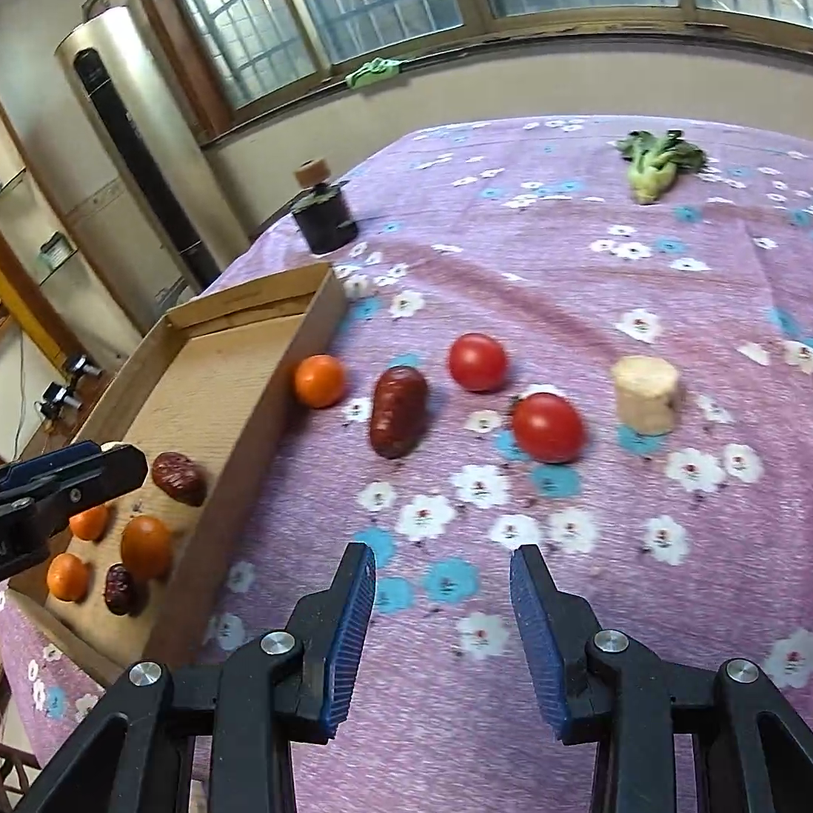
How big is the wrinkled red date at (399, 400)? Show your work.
Real size ~ 4.6 cm
Opposite edges: (396, 457), (401, 366)
Apparent size = sqrt((401 - 396)**2 + (457 - 366)**2) = 91 px
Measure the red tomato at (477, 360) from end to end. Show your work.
Real size ~ 3.0 cm
Opposite edges: (477, 333), (477, 392)
Apparent size = 392 - 333 = 59 px
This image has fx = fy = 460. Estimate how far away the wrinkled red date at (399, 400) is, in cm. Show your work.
Distance from the camera = focal length * real size / apparent size = 460 * 4.6 / 91 = 23.3 cm
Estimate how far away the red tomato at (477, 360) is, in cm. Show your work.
Distance from the camera = focal length * real size / apparent size = 460 * 3.0 / 59 = 23.4 cm
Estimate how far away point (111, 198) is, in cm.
149.2
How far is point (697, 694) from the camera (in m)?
0.064
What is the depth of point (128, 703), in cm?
5.4
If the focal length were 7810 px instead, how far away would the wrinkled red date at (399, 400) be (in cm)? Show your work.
Distance from the camera = focal length * real size / apparent size = 7810 * 4.6 / 91 = 394.8 cm
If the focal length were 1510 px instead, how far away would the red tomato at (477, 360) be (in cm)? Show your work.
Distance from the camera = focal length * real size / apparent size = 1510 * 3.0 / 59 = 76.8 cm
